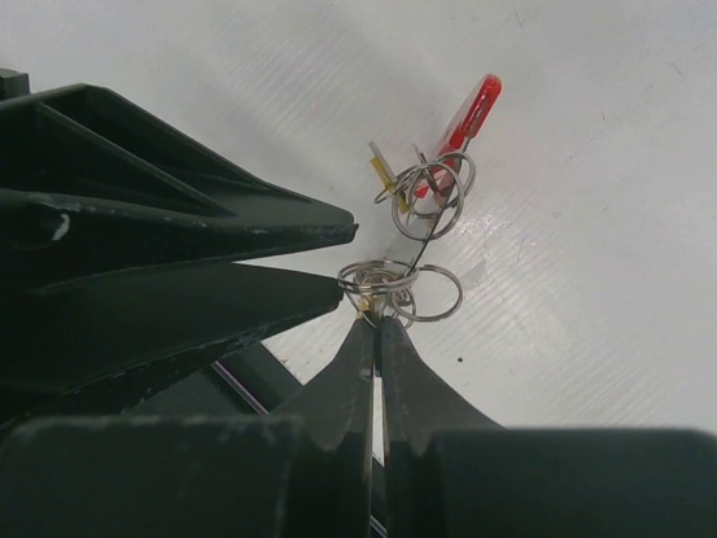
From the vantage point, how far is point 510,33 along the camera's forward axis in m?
0.261

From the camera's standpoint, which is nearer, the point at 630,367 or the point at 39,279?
the point at 39,279

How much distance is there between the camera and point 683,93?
25.5cm

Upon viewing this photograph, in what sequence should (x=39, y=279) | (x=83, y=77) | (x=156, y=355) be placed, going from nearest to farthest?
(x=39, y=279), (x=156, y=355), (x=83, y=77)

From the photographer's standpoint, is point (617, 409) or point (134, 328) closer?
point (134, 328)

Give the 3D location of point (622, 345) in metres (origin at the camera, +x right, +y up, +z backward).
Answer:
(0.149, -0.043, -0.277)

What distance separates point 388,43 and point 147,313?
0.207m

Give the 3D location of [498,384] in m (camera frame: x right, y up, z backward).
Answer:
(0.081, -0.067, -0.288)

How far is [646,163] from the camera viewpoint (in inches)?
10.32

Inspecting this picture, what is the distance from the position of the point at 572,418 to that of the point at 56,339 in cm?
26.7

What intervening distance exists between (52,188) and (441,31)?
0.706ft

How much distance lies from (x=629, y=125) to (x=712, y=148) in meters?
0.046

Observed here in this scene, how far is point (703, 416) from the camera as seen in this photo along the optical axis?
0.277 meters

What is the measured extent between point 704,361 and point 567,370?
0.250 feet

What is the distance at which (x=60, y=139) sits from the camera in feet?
0.382

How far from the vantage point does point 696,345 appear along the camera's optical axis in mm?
272

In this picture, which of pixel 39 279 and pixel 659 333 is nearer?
pixel 39 279

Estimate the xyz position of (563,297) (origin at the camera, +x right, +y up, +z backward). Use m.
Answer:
(0.115, -0.016, -0.277)

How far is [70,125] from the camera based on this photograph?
116mm

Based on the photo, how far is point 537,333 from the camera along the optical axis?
28.2 cm

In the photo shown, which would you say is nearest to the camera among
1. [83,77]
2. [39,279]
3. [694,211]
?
[39,279]

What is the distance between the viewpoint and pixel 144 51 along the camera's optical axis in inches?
11.24

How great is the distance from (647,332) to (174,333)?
257mm
